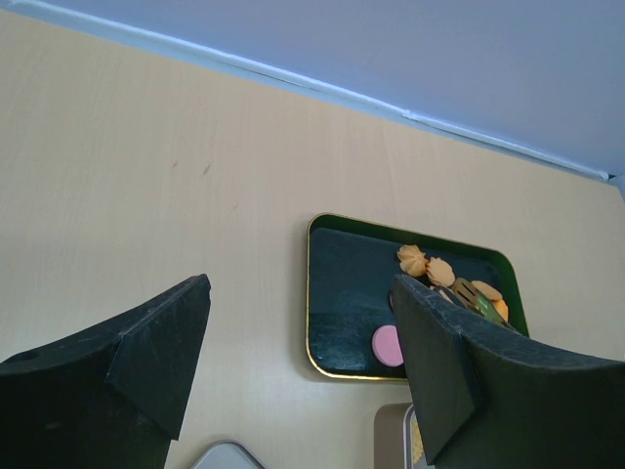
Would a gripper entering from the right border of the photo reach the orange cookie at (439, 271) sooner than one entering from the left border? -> yes
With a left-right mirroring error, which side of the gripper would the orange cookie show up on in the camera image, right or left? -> left
